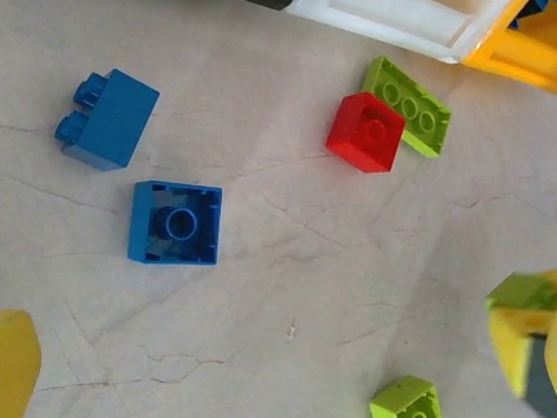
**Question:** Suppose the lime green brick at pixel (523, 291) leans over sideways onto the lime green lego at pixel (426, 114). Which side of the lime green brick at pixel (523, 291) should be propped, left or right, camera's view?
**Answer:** Left

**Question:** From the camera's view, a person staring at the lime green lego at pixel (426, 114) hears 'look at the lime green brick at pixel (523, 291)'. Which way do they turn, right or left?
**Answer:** Right

